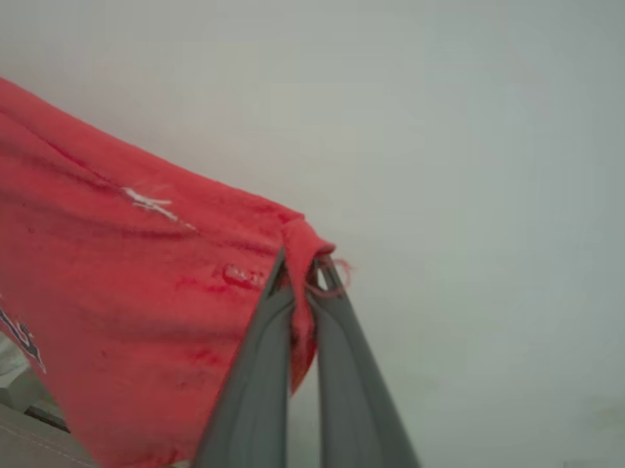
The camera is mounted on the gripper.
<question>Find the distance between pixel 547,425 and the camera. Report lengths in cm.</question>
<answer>34.3 cm</answer>
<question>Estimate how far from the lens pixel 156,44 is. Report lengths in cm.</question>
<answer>22.6 cm</answer>
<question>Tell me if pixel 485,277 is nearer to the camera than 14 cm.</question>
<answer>no</answer>
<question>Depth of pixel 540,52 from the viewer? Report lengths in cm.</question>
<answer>20.4 cm</answer>
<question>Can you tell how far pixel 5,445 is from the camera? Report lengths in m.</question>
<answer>0.266 m</answer>
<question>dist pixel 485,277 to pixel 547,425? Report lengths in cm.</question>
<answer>21.0 cm</answer>
